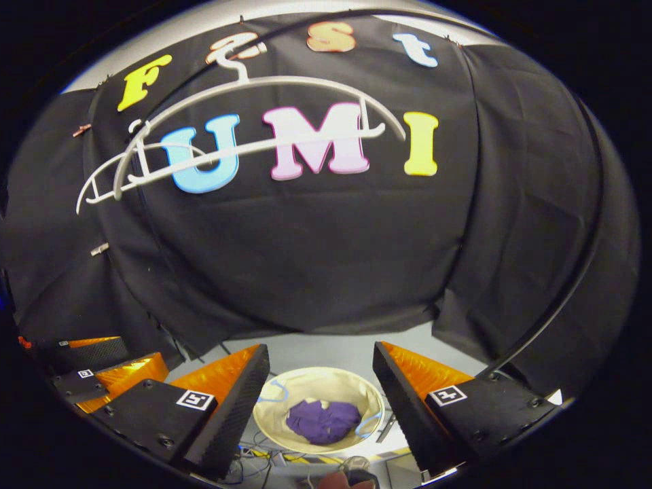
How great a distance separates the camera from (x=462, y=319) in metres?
1.023

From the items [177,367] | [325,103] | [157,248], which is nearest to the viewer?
[325,103]

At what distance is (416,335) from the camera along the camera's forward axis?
114.2cm

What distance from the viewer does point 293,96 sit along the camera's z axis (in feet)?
1.915

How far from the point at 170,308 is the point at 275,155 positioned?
0.987 meters

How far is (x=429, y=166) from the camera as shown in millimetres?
755

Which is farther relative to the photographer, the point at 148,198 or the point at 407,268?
the point at 407,268

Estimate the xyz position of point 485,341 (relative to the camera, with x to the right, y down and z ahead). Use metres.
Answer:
(0.938, 0.625, 0.885)

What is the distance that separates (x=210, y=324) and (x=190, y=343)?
0.242 metres

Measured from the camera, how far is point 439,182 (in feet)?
2.594

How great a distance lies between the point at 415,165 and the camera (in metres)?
0.747

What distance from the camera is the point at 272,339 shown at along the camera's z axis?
1147mm

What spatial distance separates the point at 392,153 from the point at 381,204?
0.737ft

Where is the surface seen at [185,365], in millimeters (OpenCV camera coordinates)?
(-905, 882, 971)

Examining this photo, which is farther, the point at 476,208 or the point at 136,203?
the point at 476,208

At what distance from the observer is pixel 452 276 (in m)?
1.069

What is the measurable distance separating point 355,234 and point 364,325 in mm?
662

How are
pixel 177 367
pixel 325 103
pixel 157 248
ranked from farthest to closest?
pixel 177 367 → pixel 157 248 → pixel 325 103

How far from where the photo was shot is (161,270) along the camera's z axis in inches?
31.33

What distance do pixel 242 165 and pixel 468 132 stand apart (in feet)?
3.191

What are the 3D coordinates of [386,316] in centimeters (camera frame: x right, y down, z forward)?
(35.5, 46.7, 115.8)

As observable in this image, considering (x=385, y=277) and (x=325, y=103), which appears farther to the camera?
(x=385, y=277)

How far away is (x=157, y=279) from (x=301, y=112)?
1026mm
